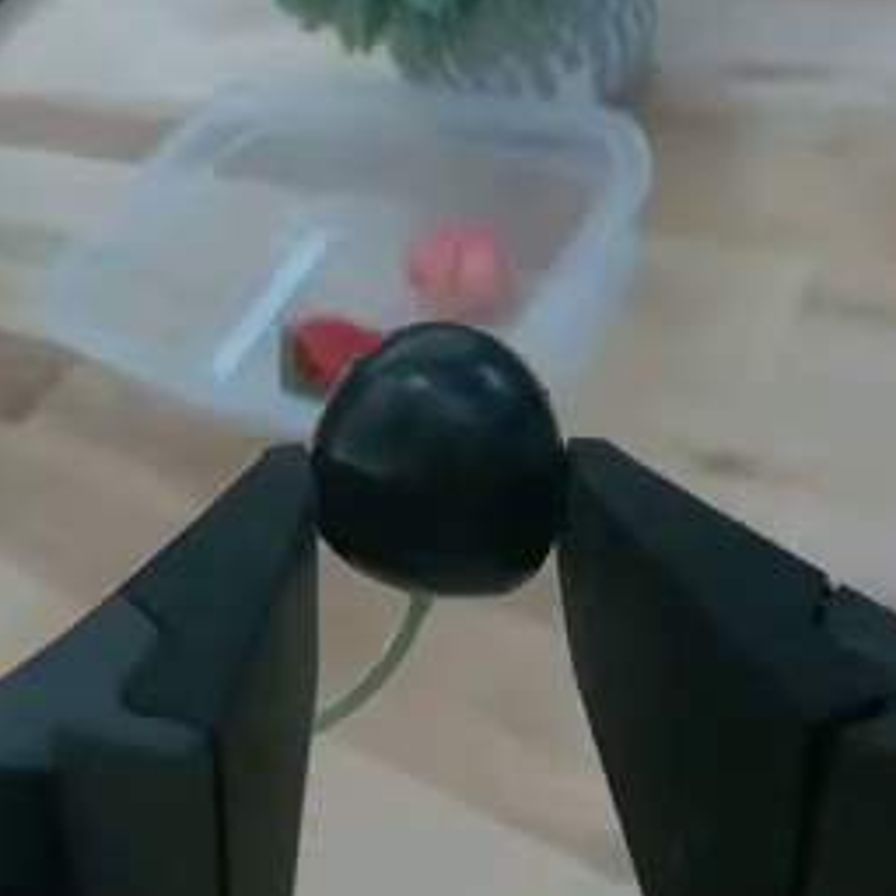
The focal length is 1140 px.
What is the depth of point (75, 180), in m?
0.512
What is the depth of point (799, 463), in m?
0.279
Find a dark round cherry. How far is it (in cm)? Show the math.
Pixel: (435, 456)
Opposite edges: (441, 323), (441, 593)
Apparent size = 593 - 323 = 270 px
Actual size ≈ 2.5 cm
Depth = focal length * actual size / apparent size = 1140 * 2.5 / 270 = 10.6 cm
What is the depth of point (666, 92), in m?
0.397
